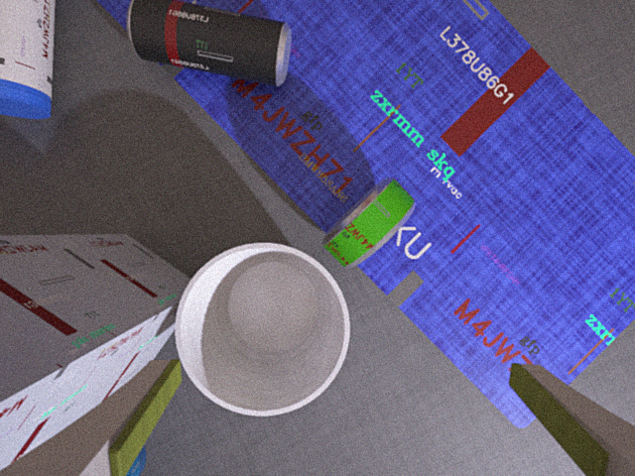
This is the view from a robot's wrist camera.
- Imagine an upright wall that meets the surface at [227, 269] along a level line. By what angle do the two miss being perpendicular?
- 77 degrees
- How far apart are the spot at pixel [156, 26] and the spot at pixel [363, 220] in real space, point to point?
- 0.236 m
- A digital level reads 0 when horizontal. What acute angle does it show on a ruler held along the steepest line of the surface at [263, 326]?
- 0 degrees
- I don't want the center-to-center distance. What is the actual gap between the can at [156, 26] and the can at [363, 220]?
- 0.128 m
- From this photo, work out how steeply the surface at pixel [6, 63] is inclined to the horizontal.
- 38 degrees
